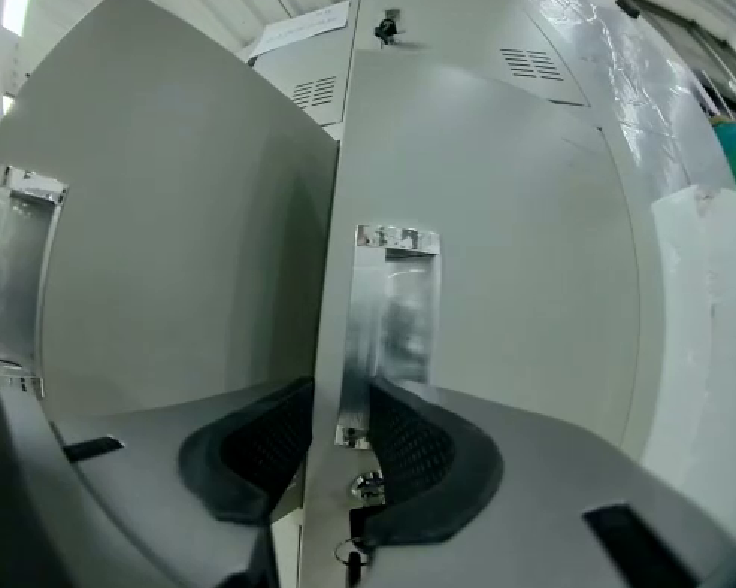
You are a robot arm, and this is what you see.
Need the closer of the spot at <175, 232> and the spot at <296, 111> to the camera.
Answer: the spot at <175, 232>
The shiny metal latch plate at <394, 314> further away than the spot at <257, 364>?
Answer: no
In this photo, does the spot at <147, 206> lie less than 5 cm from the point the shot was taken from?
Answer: no
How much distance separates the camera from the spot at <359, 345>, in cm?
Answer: 10.9 cm
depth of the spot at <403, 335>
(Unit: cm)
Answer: 11.4 cm
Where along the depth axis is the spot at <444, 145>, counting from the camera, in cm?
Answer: 11.5 cm
